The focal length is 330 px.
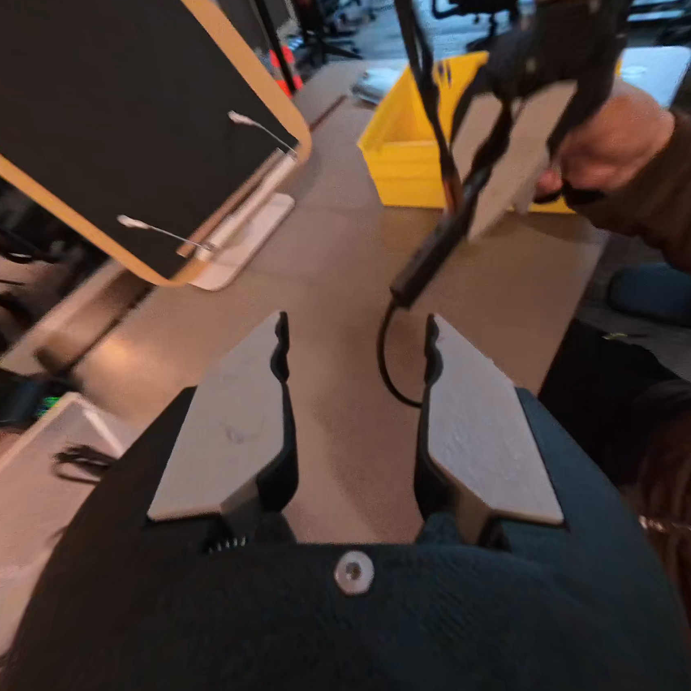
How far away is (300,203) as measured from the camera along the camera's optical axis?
57.6cm

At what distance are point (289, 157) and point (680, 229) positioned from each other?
458 millimetres

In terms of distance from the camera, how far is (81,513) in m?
0.064

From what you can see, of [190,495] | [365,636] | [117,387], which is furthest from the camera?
[117,387]

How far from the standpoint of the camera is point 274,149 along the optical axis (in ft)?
1.567

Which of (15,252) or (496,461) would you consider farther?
(15,252)

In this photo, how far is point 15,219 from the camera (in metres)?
1.431

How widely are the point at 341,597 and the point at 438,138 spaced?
7.34 inches

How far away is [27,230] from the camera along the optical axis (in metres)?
1.473

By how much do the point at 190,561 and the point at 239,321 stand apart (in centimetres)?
43.8

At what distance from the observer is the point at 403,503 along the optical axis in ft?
0.959

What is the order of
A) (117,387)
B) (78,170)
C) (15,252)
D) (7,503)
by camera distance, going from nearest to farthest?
(7,503) < (78,170) < (117,387) < (15,252)

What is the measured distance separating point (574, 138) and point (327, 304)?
29.8 cm

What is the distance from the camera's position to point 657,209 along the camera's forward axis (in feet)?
0.890

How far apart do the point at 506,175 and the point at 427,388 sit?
0.164 meters

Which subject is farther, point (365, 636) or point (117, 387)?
point (117, 387)

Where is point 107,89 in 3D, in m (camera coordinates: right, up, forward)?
(-0.263, 0.285, 0.374)

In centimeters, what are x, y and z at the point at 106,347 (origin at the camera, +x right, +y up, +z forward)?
(-36.7, -0.4, 52.1)

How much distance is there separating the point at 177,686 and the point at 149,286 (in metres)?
0.637

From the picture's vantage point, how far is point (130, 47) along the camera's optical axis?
0.386m

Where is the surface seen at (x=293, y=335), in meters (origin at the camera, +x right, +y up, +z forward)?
(-0.066, 0.013, 0.429)

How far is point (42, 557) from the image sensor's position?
0.368m

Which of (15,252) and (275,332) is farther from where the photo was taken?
(15,252)
